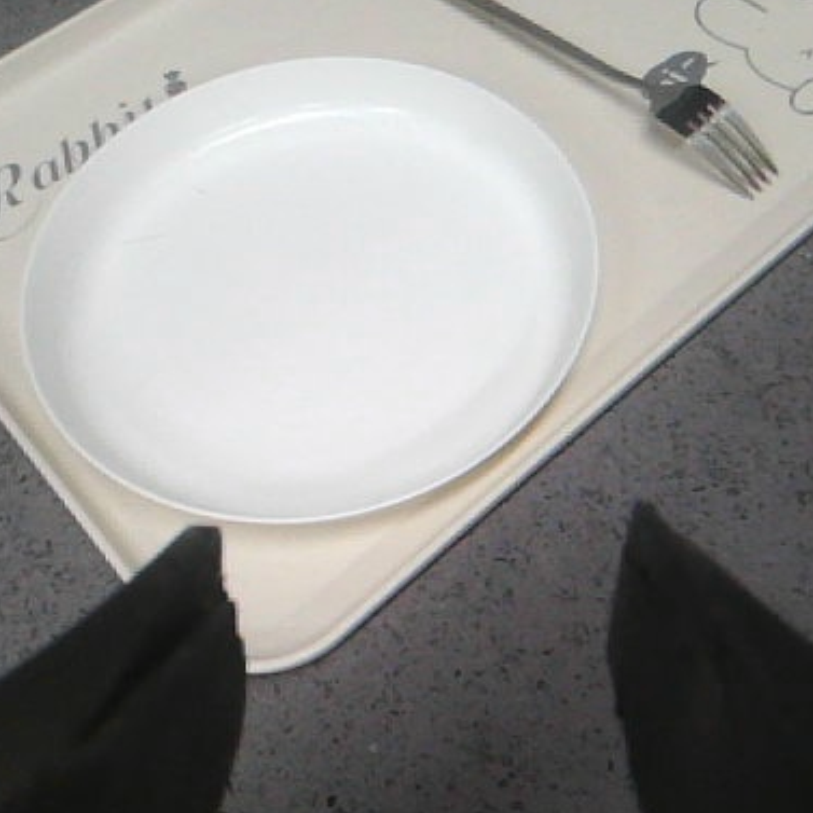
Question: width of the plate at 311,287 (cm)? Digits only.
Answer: 18.3

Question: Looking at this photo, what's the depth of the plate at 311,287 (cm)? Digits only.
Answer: 35.3

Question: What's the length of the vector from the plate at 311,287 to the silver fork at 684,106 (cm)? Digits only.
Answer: 14.4

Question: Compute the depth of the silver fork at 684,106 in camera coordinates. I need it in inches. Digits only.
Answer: 14.5

